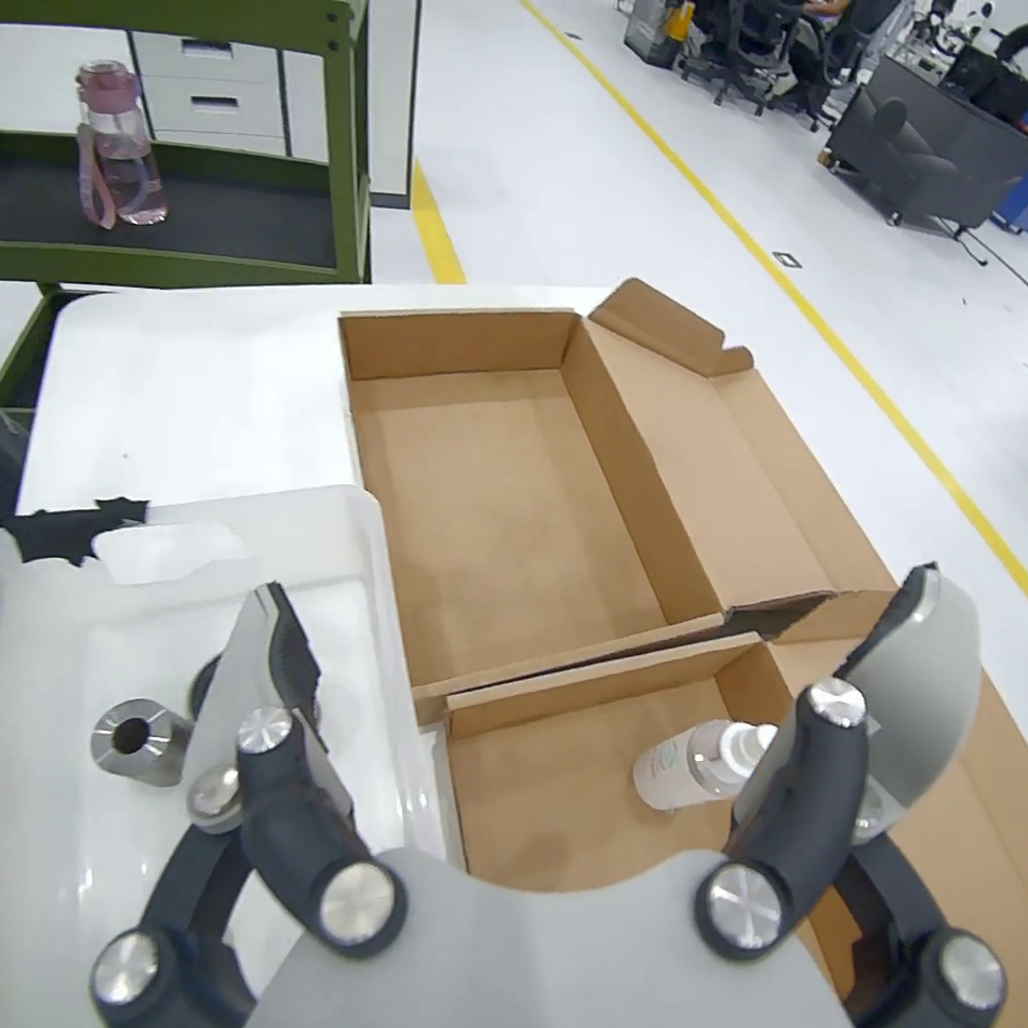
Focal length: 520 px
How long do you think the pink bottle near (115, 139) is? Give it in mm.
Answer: 221 millimetres.
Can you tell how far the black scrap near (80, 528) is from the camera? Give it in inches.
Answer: 10 inches.
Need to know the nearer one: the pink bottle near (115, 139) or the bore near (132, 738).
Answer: The bore.
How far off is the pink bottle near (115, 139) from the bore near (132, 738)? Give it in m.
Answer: 0.95 metres.
